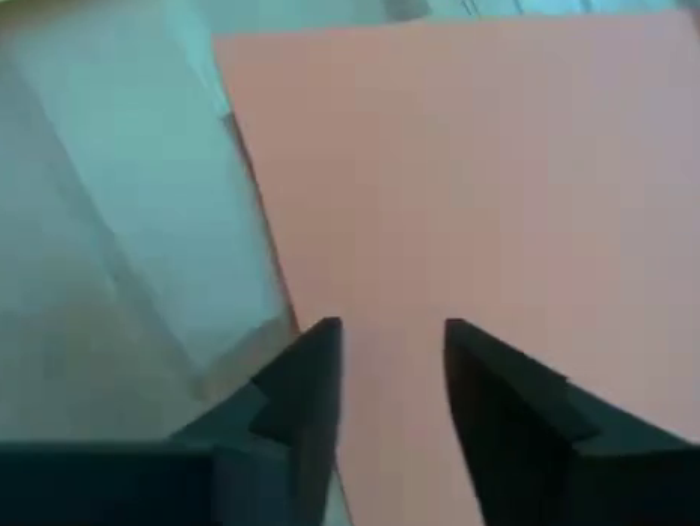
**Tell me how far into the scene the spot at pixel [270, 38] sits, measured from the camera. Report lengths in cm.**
14cm

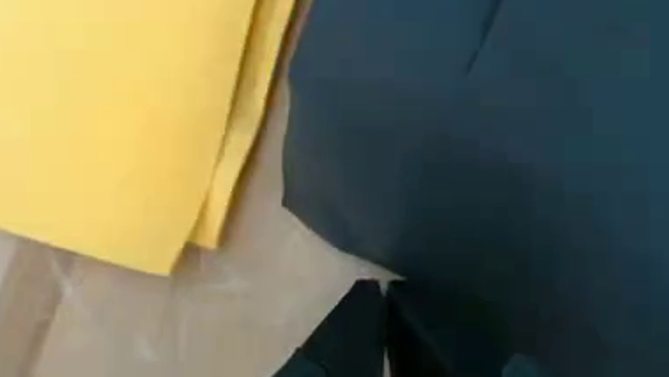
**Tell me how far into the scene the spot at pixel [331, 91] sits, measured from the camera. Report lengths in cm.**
11cm

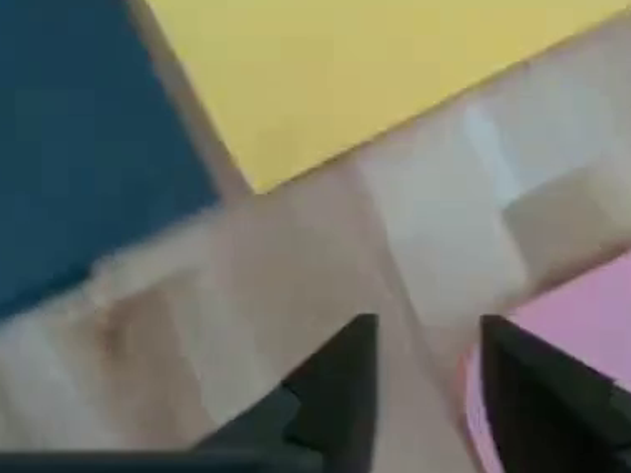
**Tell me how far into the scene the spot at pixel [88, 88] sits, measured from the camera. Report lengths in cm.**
16cm

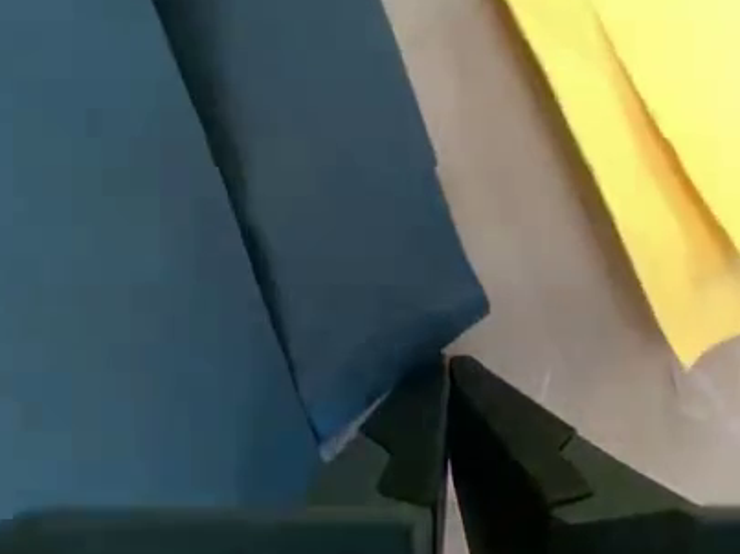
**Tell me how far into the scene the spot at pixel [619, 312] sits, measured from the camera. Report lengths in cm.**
11cm

